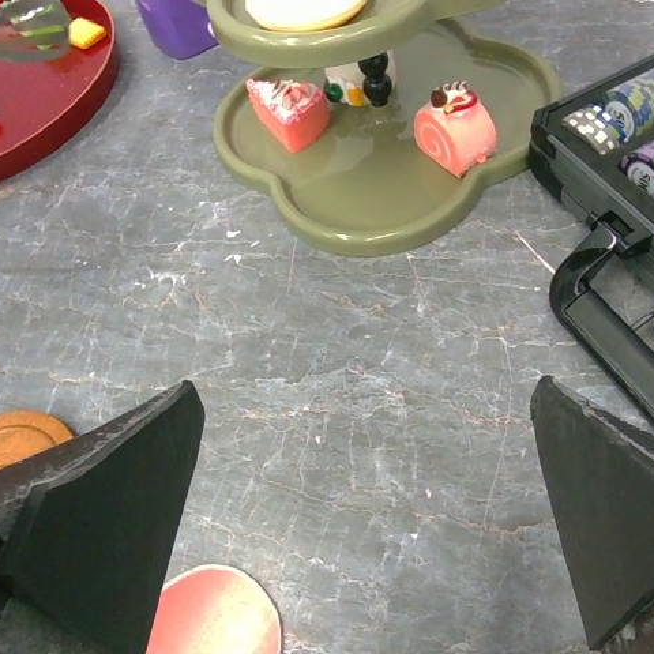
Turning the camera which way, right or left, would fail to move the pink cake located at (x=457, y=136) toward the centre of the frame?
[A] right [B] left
B
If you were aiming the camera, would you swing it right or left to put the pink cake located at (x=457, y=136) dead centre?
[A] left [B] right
B
